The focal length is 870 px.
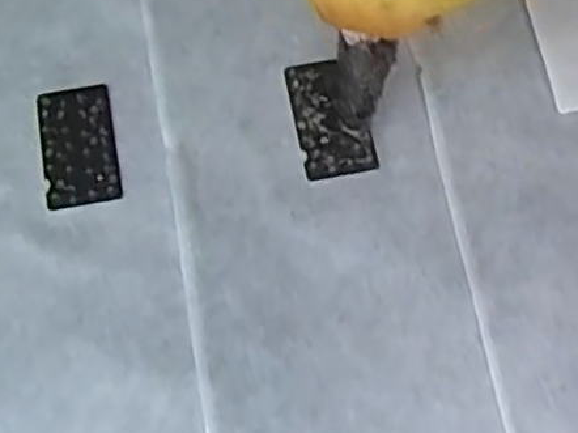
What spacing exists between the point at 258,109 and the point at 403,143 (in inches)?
1.32

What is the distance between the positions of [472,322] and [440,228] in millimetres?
21

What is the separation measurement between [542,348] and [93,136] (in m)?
0.105

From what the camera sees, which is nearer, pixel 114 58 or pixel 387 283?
pixel 387 283

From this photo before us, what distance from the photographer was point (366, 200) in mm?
186

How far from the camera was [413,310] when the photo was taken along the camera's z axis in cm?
17.8

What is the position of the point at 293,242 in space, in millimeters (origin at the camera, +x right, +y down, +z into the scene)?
(1, 5, 184)

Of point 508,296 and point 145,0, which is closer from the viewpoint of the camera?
point 508,296

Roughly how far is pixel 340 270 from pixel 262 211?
2.1 centimetres

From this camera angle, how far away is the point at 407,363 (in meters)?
0.174

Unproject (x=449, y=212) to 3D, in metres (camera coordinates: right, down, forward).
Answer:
(0.034, -0.001, 0.185)

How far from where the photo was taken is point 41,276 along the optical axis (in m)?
0.183

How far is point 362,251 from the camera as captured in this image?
183 mm

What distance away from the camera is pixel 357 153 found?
189 millimetres

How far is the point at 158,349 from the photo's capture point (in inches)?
6.95

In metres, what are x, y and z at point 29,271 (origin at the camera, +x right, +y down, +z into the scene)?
(-0.054, 0.011, 0.183)

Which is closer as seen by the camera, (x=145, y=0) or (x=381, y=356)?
(x=381, y=356)

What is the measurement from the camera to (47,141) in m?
0.193

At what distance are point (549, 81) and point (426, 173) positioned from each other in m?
0.035

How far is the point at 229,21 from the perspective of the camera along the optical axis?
204 millimetres

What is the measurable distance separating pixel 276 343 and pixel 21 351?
0.050 m
